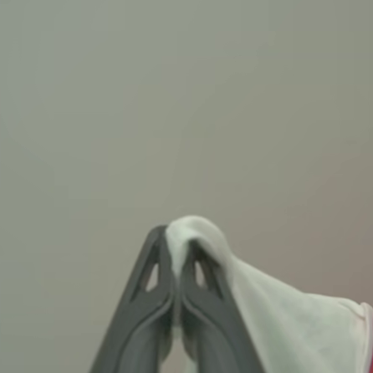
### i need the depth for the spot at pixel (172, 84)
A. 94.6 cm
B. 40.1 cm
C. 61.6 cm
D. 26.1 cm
B. 40.1 cm

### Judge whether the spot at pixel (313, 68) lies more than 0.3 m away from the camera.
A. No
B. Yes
B. Yes

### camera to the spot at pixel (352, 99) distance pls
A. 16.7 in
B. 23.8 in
A. 16.7 in

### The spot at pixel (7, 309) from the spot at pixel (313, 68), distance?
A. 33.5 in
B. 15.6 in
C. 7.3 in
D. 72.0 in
B. 15.6 in

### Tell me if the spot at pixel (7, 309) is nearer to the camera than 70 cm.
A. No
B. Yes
B. Yes

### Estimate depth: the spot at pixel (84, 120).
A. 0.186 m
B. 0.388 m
B. 0.388 m

